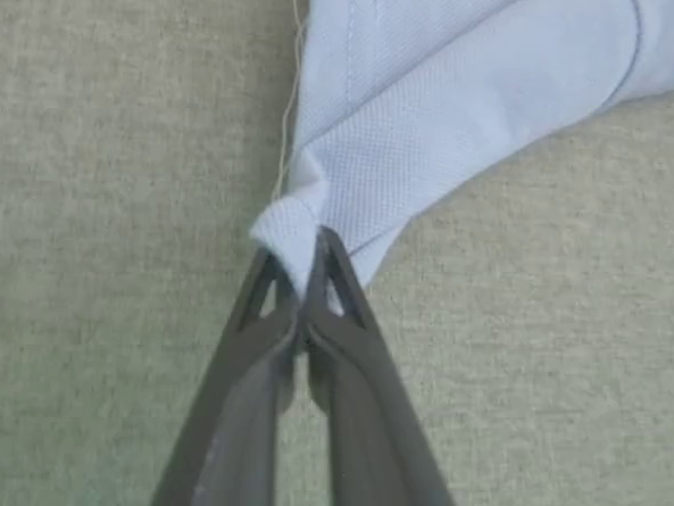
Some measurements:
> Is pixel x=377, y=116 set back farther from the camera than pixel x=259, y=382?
yes
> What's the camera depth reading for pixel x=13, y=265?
Estimated at 0.111m.
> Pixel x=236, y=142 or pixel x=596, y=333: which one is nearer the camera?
Should be pixel x=236, y=142.
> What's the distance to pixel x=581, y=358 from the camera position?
Estimated at 0.159m.
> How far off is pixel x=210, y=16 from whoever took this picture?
The camera is 0.138m from pixel x=210, y=16.
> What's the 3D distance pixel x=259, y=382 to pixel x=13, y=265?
My estimate is 0.070m.
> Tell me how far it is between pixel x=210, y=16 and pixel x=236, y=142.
I get 0.036m.
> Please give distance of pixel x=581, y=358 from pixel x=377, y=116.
The distance is about 0.090m.
